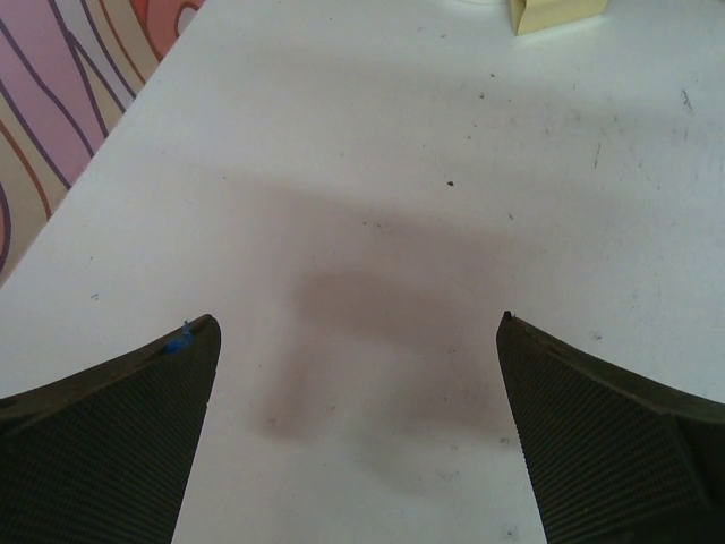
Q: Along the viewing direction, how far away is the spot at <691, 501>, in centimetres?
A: approx. 6.4 centimetres
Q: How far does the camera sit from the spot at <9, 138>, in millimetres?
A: approx. 279 millimetres
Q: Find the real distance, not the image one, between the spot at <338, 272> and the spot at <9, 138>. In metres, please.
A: approx. 0.238 metres
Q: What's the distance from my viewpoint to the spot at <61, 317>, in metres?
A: approx. 0.225 metres
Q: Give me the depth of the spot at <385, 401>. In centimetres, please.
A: approx. 18.6 centimetres
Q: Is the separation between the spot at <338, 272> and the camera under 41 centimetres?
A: yes
